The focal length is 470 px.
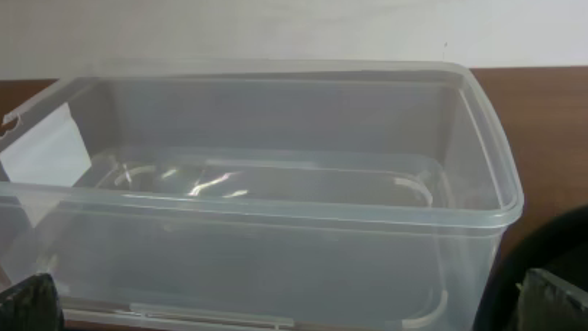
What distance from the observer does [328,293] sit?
26.9 cm

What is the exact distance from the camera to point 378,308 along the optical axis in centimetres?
27.5

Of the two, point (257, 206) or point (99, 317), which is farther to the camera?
point (99, 317)

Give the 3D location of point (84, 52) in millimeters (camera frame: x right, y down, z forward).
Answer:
(-286, -154, 633)

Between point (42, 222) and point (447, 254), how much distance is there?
222mm

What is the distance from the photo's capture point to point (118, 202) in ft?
0.80

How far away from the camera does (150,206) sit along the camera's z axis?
0.784ft

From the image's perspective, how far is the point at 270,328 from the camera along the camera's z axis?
28.8cm

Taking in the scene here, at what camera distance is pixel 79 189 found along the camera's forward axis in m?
0.25

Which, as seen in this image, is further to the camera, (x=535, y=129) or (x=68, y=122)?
(x=535, y=129)

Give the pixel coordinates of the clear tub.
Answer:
(219,209)

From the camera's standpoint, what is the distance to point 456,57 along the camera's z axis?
599mm

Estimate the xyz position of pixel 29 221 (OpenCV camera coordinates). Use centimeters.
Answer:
(-15.2, 3.2, 27.2)

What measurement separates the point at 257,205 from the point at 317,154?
20.3cm

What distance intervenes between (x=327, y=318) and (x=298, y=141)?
6.96 inches

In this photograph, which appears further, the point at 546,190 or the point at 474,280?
the point at 546,190

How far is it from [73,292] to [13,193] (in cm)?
9.4

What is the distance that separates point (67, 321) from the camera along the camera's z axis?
30.1cm
